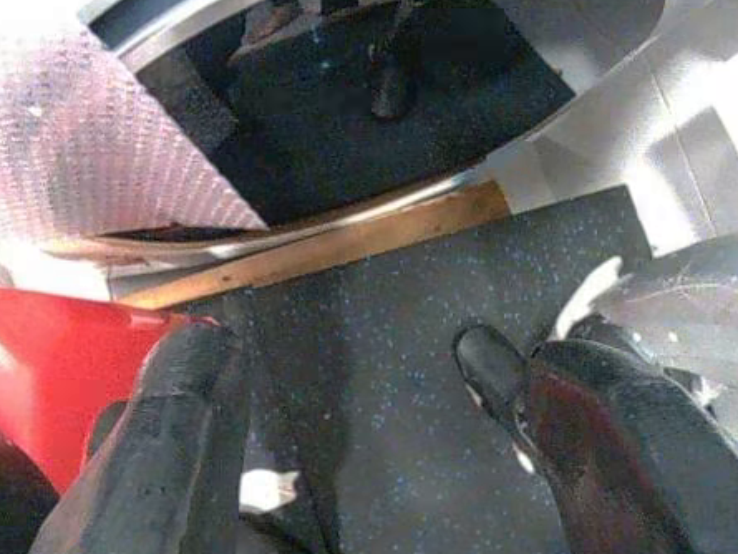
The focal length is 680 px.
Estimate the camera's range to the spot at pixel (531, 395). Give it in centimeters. About 10.5 centimeters from the camera.
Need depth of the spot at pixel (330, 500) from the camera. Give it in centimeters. The spot at pixel (330, 500) sits about 70.8 centimeters away.
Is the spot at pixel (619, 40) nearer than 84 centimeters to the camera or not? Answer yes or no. Yes
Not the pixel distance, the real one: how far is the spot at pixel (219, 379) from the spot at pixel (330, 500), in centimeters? Close to 66.9 centimeters.
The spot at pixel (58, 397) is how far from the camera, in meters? Approximately 0.297 meters.
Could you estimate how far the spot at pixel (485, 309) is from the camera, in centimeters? The camera is 77.3 centimeters from the spot at pixel (485, 309).
